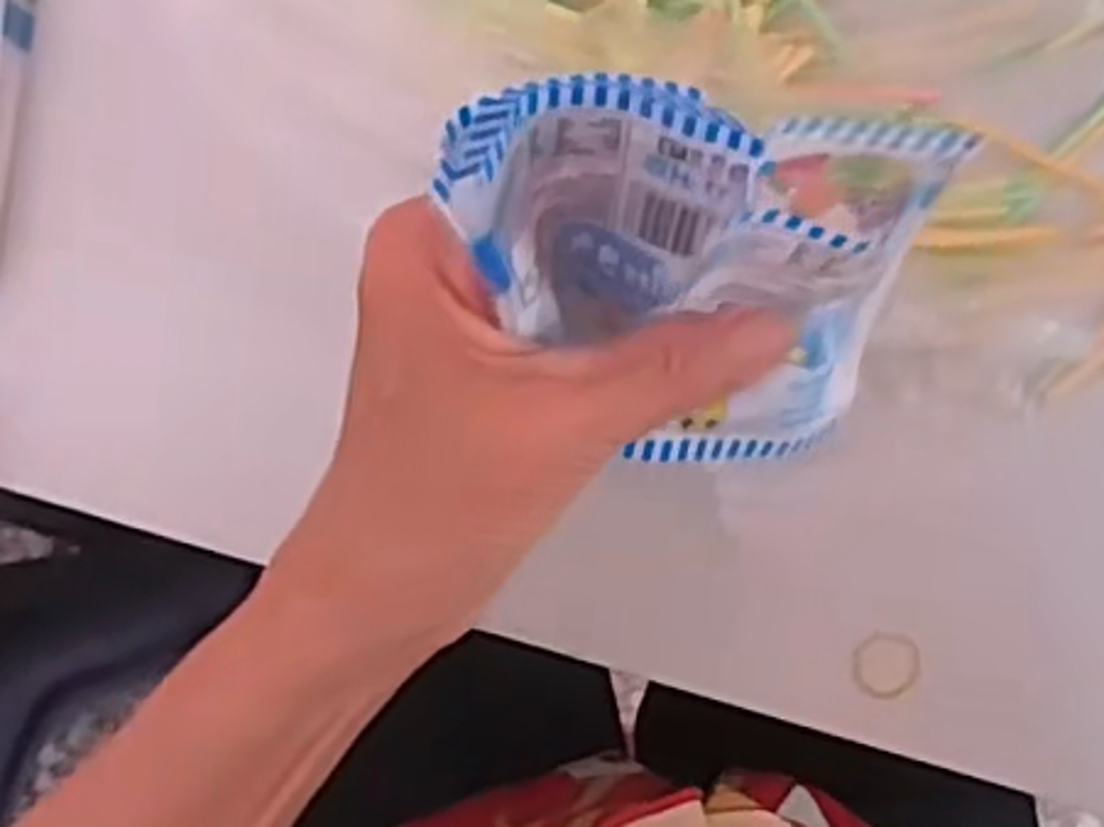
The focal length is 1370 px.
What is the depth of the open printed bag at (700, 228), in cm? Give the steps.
Edge pixels: (435, 156), (967, 156)
True size ≈ 11.1 cm
Size in the image = 967 − 435 = 532 px
Depth = focal length × true size ÷ size in the image = 1370 × 11.1 ÷ 532 = 28.6 cm
